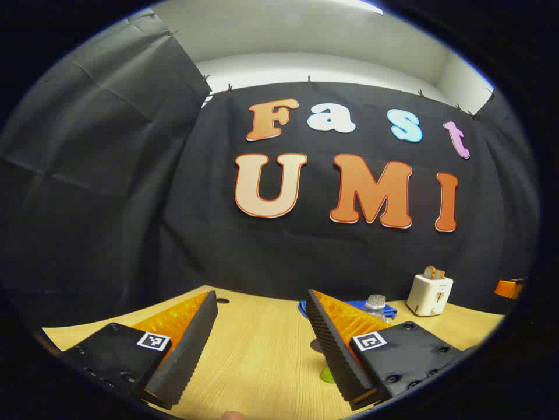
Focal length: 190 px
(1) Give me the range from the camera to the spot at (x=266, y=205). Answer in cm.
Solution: 77.7 cm.
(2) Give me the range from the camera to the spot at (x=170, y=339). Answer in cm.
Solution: 5.8 cm.
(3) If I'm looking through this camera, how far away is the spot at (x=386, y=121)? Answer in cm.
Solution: 76.4 cm.
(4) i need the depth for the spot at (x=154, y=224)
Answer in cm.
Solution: 73.2 cm.
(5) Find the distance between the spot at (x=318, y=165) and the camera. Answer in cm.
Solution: 77.8 cm.
